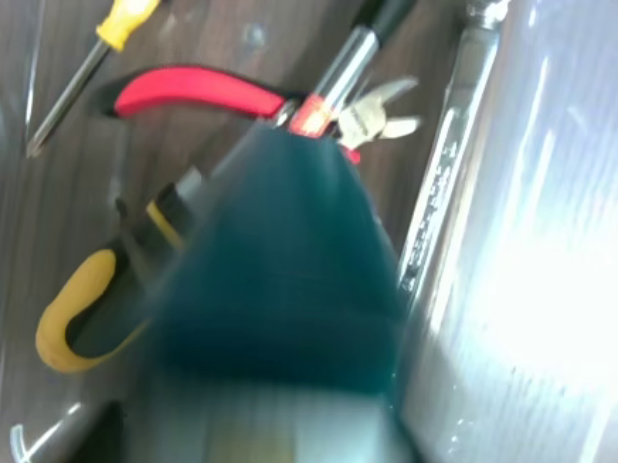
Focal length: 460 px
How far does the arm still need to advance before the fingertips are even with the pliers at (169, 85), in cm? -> ~9.0 centimeters
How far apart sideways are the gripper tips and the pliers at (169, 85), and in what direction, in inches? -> left: 1.0 inches
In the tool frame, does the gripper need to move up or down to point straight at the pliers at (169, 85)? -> up
